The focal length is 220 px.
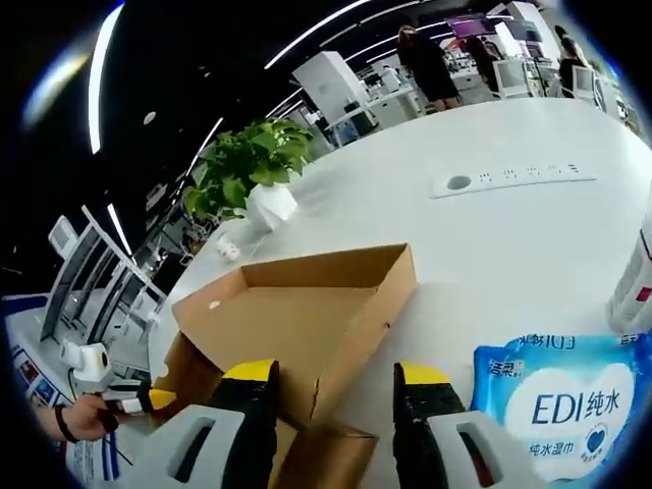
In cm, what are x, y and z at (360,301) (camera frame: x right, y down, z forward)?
(2.4, 3.7, 20.0)

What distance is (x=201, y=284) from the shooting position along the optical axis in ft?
2.278

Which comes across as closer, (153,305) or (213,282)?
(213,282)

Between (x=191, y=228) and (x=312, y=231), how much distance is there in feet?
19.913

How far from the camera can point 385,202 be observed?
352 millimetres

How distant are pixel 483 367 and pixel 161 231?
6.544m

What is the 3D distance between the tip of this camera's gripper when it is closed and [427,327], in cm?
8.3

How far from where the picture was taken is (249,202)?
0.497 meters

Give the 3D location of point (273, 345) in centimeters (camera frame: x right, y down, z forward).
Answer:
(-4.8, 6.6, 15.6)

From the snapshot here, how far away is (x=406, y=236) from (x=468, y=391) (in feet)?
0.648

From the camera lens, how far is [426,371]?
88 millimetres

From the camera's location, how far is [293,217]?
558 mm

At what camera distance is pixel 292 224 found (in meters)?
0.525

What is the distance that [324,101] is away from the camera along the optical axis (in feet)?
13.508

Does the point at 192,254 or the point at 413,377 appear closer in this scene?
the point at 413,377

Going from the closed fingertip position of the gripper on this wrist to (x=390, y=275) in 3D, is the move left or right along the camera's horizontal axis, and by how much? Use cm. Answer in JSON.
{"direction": "right", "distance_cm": 2.7}

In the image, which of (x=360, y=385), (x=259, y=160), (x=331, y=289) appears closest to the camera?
(x=360, y=385)

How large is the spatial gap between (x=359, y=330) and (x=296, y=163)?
513 millimetres

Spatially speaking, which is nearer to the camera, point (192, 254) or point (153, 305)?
point (153, 305)

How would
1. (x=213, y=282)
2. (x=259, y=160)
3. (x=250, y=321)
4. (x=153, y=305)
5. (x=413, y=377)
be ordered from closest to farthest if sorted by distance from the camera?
1. (x=413, y=377)
2. (x=250, y=321)
3. (x=213, y=282)
4. (x=259, y=160)
5. (x=153, y=305)

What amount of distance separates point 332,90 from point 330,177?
4948 mm

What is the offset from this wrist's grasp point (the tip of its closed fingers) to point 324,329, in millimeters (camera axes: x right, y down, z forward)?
(-19, -2, 37)

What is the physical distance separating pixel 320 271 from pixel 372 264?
6.9cm

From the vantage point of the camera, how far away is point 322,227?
16.47 inches

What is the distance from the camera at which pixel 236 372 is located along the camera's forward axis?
0.282 ft

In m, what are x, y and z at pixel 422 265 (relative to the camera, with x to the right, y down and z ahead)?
(0.095, 0.003, 0.221)

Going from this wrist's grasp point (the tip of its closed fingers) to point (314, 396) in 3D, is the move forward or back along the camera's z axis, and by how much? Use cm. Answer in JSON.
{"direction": "back", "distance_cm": 3.7}
